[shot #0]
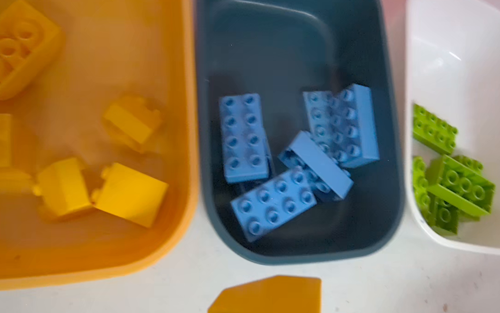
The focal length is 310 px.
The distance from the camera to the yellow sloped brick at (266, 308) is eighty-two millimetres.
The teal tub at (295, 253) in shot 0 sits two hundred nineteen millimetres from the camera.
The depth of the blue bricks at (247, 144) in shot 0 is two hundred thirty-seven millimetres.
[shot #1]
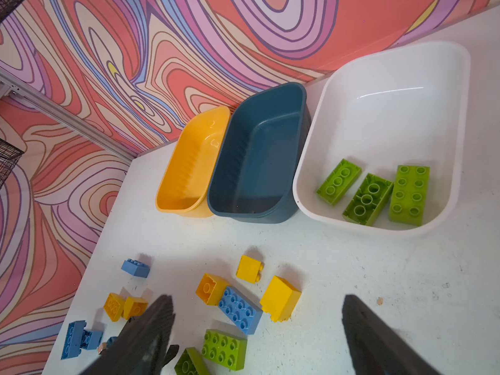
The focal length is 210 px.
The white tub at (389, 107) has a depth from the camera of three hundred seventeen millimetres.
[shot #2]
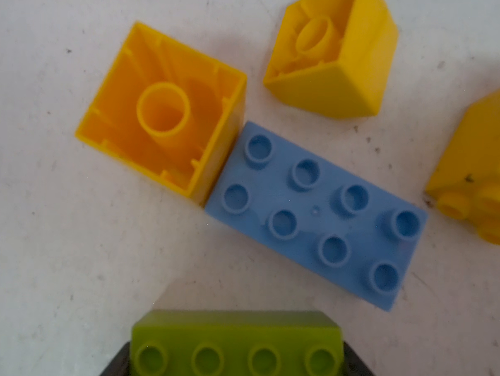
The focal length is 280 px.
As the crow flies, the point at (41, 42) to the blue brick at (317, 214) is one hundred twenty-eight millimetres.
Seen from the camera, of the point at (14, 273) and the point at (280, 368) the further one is the point at (14, 273).
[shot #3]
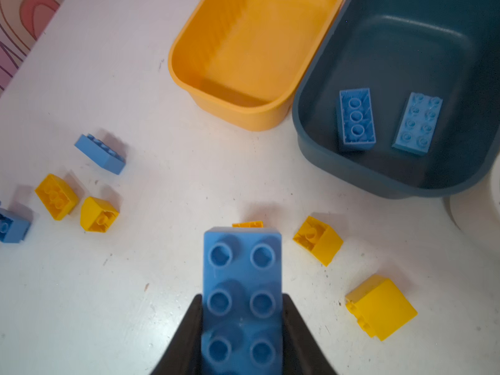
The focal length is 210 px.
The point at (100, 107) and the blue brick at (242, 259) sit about three hundred eighty-one millimetres from each other.
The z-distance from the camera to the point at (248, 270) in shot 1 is three hundred seventeen millimetres.
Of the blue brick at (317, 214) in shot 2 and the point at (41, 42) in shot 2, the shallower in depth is the blue brick at (317, 214) in shot 2.
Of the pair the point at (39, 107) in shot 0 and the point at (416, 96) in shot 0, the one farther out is the point at (416, 96) in shot 0.
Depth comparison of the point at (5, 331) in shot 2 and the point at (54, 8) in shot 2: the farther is the point at (54, 8) in shot 2.
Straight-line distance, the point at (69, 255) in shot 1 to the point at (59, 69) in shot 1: five hundred eighteen millimetres.
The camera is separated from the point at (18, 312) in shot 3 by two hundred sixty-five millimetres.
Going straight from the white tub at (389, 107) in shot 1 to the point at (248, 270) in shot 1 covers three hundred sixteen millimetres.
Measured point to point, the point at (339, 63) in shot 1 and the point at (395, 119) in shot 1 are two hundred one millimetres apart.
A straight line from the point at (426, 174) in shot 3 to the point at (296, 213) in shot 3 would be one hundred thirty-nine millimetres long.
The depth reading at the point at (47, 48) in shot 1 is five hundred thirty-four millimetres.
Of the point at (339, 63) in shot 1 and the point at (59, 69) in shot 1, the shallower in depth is the point at (339, 63) in shot 1.
